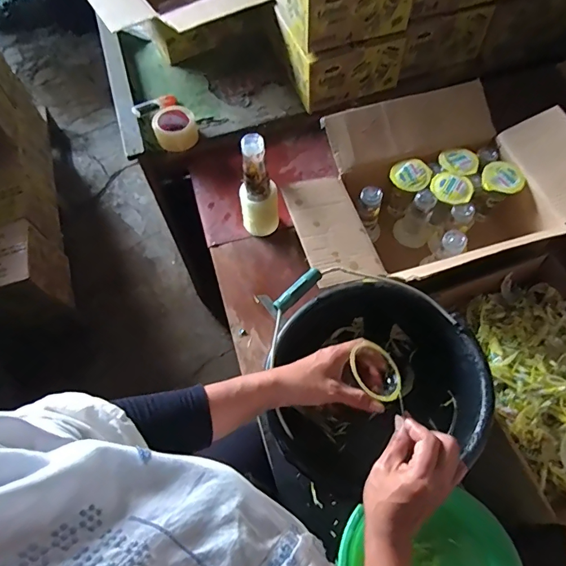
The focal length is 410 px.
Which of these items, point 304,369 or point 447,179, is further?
point 447,179

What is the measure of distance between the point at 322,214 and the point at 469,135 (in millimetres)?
357

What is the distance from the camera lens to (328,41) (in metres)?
0.874

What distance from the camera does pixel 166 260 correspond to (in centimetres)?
167.5

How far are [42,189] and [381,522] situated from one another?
1.563 meters

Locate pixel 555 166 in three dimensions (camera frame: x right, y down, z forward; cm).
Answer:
(50.2, -21.5, 76.0)

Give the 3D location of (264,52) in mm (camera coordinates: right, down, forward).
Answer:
(-57, -688, 1230)

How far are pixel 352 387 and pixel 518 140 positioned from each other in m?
0.640

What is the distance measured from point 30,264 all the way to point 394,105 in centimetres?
108.8

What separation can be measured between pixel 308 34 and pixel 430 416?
2.543 ft

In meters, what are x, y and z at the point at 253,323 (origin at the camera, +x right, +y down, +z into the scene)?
(-0.056, 0.078, 0.801)

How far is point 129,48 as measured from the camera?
3.767 feet

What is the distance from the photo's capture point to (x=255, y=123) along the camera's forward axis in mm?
1008

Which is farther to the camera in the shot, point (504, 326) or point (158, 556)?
point (504, 326)

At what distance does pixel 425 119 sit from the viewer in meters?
0.828

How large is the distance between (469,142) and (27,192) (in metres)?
1.361

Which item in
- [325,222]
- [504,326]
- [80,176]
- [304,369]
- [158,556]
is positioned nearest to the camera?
[158,556]

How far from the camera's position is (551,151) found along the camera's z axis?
768 mm

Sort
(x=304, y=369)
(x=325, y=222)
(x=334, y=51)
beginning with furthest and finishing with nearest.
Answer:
(x=334, y=51) → (x=325, y=222) → (x=304, y=369)

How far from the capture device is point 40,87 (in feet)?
7.465

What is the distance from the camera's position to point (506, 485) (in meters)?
0.585

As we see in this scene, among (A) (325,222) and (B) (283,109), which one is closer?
(A) (325,222)

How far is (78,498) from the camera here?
215mm
